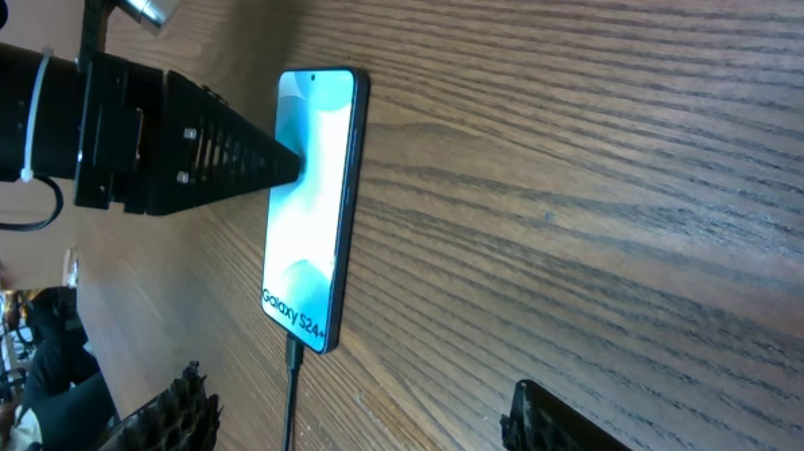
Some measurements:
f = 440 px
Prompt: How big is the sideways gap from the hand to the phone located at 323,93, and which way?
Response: Left: 1.0 in

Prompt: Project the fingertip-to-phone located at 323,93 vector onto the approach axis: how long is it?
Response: 6.7 in

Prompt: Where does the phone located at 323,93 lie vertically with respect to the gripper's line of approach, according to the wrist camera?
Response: Up: 1.8 in

